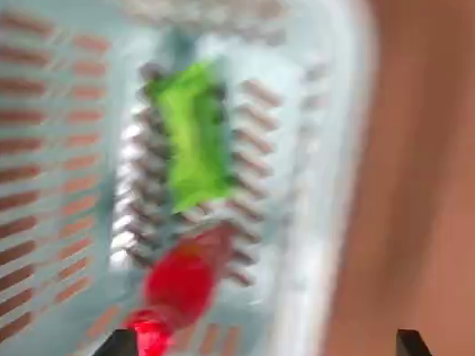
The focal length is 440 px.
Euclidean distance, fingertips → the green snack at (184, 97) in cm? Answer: 25.4
